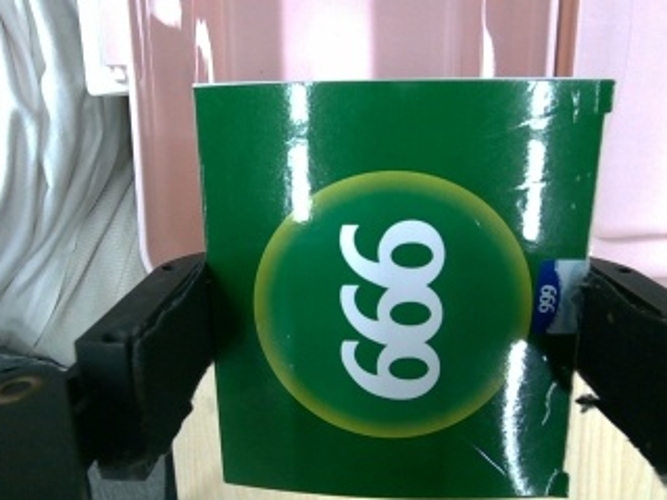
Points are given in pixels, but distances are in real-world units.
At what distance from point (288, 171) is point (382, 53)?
230mm

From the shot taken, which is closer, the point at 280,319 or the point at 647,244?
the point at 280,319

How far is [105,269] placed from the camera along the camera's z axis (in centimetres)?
39.0

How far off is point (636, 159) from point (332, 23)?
0.188m

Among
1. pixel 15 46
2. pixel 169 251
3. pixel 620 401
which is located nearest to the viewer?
pixel 620 401

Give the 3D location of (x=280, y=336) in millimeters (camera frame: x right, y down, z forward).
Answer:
(-10, 17, 90)

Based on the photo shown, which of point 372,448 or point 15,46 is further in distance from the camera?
point 15,46

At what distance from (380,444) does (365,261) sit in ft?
0.127

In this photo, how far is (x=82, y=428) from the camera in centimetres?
6.5

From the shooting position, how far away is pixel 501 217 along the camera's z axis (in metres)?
0.080

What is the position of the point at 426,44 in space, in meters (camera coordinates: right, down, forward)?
(0.058, -0.128, 0.280)

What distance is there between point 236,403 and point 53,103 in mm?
306

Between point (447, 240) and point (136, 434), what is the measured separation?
5.9cm

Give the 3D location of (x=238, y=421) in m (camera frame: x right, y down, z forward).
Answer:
(-0.020, 0.036, 0.095)

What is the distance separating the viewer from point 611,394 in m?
0.077

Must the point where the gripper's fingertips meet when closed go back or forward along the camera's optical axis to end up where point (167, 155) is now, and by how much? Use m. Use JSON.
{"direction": "forward", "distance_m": 0.078}

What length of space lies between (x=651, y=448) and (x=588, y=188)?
43mm

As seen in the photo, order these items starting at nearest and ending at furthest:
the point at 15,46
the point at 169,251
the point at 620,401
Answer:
the point at 620,401
the point at 169,251
the point at 15,46

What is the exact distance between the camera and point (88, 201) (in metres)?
0.374

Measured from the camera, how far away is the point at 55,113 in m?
0.315

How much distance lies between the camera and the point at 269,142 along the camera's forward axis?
0.270 feet

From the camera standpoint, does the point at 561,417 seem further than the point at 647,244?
No

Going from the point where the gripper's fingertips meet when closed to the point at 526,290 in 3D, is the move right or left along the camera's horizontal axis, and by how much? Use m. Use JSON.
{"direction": "right", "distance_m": 0.023}

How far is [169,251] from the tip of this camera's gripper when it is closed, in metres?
0.112

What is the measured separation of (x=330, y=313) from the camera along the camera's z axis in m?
0.087

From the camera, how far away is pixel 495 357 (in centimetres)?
8.6

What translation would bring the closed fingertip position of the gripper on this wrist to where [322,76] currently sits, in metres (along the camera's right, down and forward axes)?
(-0.019, -0.116, 0.174)
